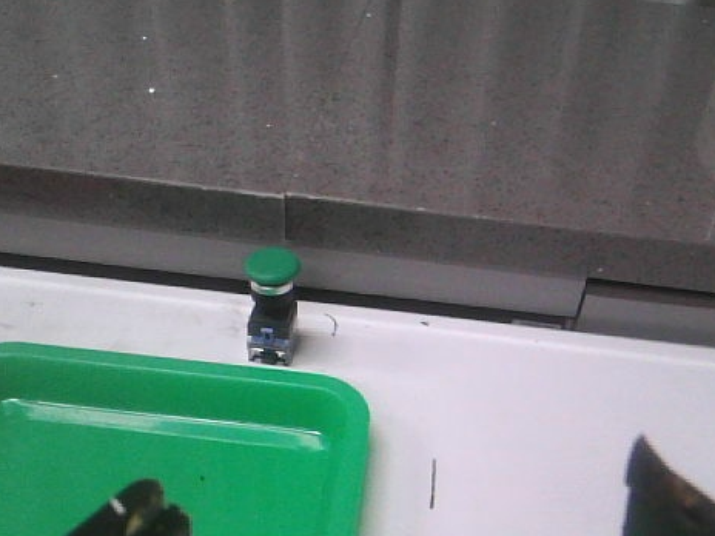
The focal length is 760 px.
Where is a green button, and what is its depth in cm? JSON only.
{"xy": [275, 265], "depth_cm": 50.1}
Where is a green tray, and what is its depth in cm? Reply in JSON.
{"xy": [25, 435], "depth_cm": 46.3}
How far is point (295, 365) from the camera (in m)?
0.54
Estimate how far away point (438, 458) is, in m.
0.48
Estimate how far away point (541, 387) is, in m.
0.54
